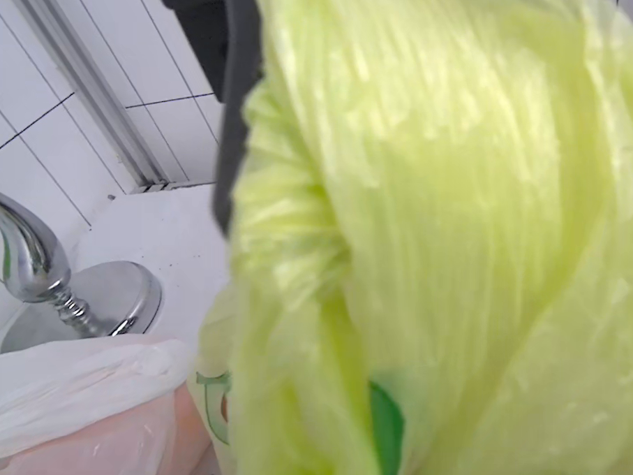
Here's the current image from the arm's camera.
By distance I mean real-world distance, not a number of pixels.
Q: Kindly provide the distance between the spot at 361,13 and the spot at 585,32.
A: 1.1 in
Q: depth of the spot at 52,186
A: 27.5 in
Q: Find which of the spot at 88,410 and the spot at 585,32 lies farther from the camera.
A: the spot at 88,410
Q: Let me know whether the spot at 361,13 is farther from the camera than 3.2 in.
A: no
Q: Measure how far the spot at 79,33 and the spot at 104,388 are from each other.
A: 20.5 in
